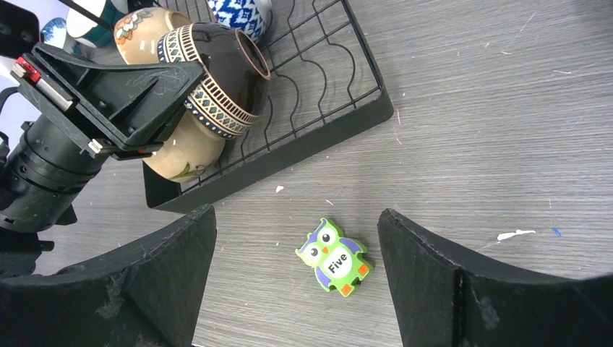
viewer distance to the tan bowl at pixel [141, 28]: 0.35 m
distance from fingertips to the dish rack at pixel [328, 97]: 0.23 m
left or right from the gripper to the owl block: right
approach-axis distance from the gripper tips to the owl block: 0.06 m
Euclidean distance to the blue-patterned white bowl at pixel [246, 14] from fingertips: 0.28 m
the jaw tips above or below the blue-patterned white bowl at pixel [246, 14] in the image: below
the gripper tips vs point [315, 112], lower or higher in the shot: lower
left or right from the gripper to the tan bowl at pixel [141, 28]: left
